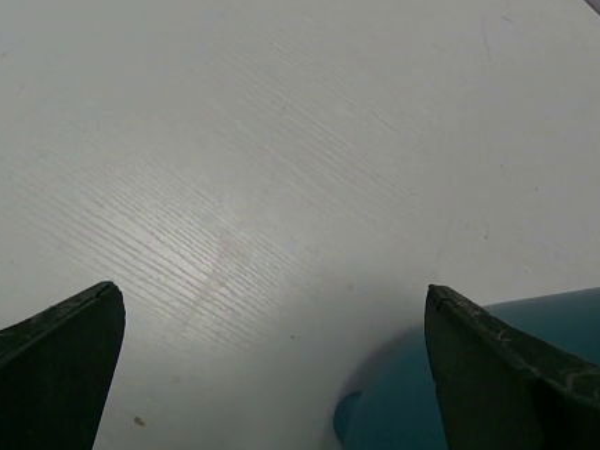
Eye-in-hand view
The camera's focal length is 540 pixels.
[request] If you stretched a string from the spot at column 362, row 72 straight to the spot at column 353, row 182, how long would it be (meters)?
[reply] roughly 0.084m
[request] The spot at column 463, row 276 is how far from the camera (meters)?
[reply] roughly 0.391m
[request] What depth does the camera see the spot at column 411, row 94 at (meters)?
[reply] roughly 0.405m
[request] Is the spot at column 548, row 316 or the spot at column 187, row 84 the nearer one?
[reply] the spot at column 548, row 316
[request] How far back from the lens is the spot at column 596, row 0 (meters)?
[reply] roughly 0.492m
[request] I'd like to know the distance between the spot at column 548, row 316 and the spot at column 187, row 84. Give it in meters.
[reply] roughly 0.245m
